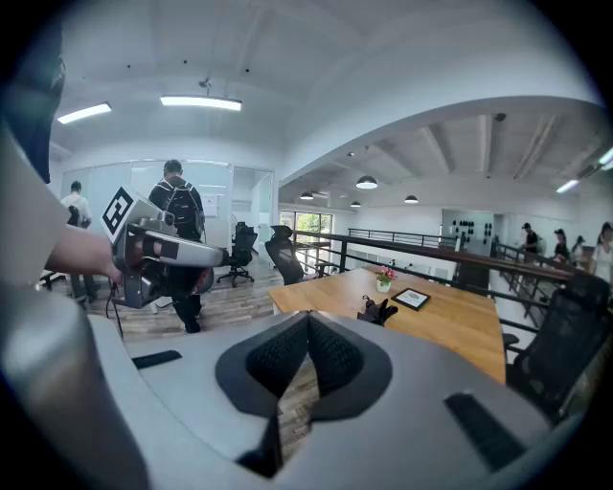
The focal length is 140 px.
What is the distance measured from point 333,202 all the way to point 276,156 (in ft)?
13.414

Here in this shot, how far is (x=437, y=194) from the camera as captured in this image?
429.0 centimetres

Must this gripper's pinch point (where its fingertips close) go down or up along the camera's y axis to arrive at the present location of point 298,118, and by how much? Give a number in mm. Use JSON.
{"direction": "up", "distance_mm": 2653}

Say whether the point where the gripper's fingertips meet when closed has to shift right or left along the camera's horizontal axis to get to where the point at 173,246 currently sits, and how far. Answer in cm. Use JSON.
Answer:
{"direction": "left", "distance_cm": 13.2}

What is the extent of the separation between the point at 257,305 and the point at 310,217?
4.982 metres

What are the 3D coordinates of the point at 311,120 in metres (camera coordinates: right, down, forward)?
(0.049, -2.168, 2.144)

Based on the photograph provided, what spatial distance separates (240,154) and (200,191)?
3.787 feet

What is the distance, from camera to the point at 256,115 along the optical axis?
248.1 cm

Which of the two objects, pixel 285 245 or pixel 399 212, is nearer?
pixel 285 245

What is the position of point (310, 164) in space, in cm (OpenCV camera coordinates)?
(3.1, -130.5, 227.7)

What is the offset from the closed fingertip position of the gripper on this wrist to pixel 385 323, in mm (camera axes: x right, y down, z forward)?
(306, 270, 376)

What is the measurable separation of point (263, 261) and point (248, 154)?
2.747 meters

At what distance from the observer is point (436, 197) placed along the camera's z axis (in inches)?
170.73

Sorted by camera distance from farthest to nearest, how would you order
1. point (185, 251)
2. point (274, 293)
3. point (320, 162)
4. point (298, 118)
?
1. point (298, 118)
2. point (320, 162)
3. point (274, 293)
4. point (185, 251)

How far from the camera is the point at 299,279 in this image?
62.68 inches

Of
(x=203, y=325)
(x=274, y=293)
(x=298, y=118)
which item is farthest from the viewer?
(x=298, y=118)

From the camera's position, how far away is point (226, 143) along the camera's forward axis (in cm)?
246.8

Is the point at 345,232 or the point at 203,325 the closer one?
the point at 203,325

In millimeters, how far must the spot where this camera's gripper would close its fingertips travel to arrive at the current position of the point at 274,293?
675

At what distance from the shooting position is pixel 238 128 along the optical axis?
98.35 inches

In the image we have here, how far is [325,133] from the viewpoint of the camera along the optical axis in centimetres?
187.0

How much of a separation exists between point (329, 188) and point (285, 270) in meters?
5.698

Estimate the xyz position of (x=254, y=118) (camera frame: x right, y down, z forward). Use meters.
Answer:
(-1.232, -2.780, 2.567)

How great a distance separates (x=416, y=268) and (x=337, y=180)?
16.723ft

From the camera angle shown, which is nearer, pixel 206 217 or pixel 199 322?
pixel 199 322

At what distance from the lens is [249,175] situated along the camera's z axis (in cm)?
319.6

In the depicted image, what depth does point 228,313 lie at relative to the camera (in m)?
1.615
